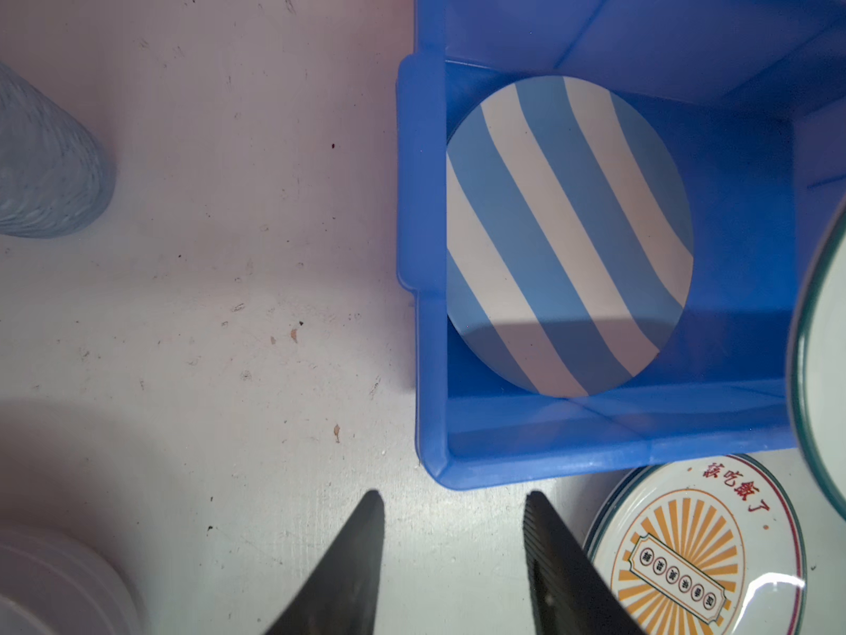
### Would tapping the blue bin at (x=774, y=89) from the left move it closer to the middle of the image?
no

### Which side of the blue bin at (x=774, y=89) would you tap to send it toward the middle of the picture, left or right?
right

